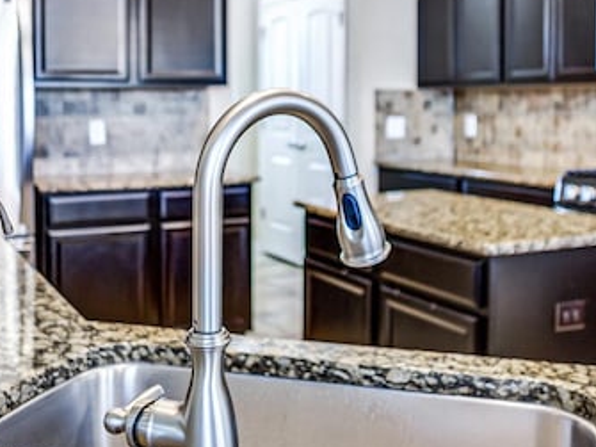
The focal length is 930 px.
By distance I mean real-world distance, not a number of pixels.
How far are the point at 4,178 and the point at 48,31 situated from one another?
84 cm

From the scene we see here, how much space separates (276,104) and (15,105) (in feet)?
11.0

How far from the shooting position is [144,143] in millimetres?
5070

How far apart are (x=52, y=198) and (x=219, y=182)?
3.52 m

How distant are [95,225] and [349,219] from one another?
3573 millimetres

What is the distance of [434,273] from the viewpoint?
2665mm

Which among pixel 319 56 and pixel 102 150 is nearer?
pixel 102 150

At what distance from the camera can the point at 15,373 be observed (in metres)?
1.31

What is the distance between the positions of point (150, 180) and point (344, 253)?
3.73 meters

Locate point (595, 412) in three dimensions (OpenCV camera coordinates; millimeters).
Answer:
(372, 236, 1172)

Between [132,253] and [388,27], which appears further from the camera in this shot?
[388,27]

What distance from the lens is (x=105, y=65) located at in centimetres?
452

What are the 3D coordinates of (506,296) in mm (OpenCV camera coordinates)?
(560, 196, 2508)

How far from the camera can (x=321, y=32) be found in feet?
20.8

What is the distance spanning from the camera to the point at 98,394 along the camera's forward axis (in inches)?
55.7

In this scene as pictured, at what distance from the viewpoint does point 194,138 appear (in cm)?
521

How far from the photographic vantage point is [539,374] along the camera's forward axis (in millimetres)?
1310

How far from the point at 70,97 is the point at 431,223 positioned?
2677 millimetres

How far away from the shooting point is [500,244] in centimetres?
245

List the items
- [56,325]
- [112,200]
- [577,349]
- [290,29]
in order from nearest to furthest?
[56,325] → [577,349] → [112,200] → [290,29]

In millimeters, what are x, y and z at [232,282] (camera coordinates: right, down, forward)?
(-325, 289, 4587)

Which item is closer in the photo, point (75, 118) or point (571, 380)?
point (571, 380)

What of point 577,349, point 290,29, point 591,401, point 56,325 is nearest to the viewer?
point 591,401
